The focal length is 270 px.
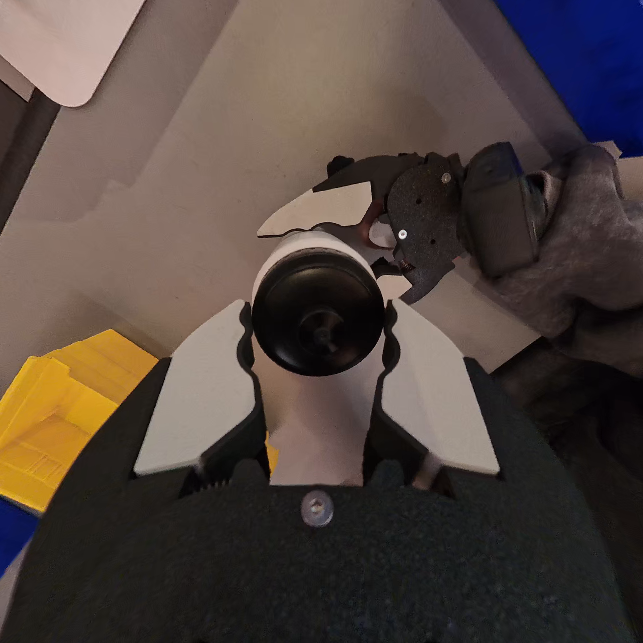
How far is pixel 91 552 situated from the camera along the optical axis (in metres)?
0.047

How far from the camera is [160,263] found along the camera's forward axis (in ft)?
1.060

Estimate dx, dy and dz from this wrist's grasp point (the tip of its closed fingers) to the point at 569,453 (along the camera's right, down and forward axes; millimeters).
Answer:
(361, 202, 249)

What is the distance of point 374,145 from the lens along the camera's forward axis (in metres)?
0.280

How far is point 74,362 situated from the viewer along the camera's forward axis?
27.9 cm

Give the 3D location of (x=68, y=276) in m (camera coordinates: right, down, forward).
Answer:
(-0.308, -0.054, 0.328)

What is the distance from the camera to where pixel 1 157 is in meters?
0.280

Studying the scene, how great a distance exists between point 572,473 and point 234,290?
0.526 metres

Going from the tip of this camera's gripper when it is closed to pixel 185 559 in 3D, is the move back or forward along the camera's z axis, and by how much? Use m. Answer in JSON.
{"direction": "back", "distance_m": 0.100}

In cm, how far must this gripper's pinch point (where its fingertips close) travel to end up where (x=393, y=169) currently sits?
11.0

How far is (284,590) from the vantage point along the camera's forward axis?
0.040 meters

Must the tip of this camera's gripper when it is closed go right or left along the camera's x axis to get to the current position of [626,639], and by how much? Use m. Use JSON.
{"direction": "right", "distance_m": 0.045}

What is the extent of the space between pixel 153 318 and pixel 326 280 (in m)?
0.321

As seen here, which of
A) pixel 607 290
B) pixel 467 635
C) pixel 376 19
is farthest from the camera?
pixel 607 290

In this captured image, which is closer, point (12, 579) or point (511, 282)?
point (511, 282)

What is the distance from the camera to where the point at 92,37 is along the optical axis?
0.242m

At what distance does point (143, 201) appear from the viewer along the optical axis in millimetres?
297

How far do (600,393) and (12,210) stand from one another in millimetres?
807

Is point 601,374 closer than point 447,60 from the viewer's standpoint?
No

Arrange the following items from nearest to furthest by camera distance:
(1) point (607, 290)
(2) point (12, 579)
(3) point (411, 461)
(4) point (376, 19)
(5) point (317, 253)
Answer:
(3) point (411, 461) < (5) point (317, 253) < (4) point (376, 19) < (1) point (607, 290) < (2) point (12, 579)

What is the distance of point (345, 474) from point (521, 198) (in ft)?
1.549

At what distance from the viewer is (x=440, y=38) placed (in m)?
0.248

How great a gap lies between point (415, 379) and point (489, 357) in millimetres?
362

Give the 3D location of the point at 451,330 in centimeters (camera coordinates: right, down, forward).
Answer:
(17.4, 1.2, 36.0)

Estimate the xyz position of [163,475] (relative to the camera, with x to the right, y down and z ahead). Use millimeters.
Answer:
(-34, 33, 58)

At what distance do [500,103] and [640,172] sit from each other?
17.8 centimetres

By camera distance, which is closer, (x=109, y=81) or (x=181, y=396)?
(x=181, y=396)
